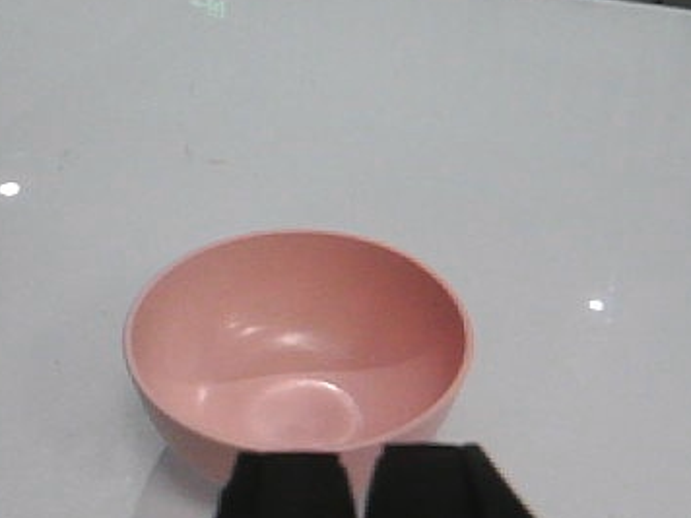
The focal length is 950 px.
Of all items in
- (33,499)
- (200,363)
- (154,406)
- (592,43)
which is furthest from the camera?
(592,43)

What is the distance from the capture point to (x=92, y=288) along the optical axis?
1.558 ft

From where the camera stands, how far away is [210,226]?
52.6 centimetres

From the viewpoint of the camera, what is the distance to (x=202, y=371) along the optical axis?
40.6cm

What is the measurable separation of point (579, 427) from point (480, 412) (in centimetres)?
4.2

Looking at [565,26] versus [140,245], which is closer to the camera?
[140,245]

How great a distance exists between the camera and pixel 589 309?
0.481 m

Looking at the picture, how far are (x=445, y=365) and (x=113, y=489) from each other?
5.46 inches

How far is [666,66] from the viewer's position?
0.729 meters

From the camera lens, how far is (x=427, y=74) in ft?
2.296

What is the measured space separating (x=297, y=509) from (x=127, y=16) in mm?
719

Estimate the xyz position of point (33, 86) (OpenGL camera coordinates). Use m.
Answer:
(-0.214, 0.118, -0.656)

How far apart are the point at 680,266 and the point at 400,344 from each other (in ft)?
0.638

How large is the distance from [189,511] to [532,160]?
1.109ft

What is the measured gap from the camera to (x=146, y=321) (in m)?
0.386

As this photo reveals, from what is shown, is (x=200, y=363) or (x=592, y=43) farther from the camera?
(x=592, y=43)

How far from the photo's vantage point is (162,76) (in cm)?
67.7

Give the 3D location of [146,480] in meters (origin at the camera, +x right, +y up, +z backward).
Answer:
(-0.078, -0.087, -0.376)

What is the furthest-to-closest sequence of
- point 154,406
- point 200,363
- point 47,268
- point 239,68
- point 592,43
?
1. point 592,43
2. point 239,68
3. point 47,268
4. point 200,363
5. point 154,406

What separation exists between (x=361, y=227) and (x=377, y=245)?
0.400ft

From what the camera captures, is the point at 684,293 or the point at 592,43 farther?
the point at 592,43

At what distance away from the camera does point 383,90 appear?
0.675 meters

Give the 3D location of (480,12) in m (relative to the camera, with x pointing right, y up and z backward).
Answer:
(0.113, 0.207, -0.805)
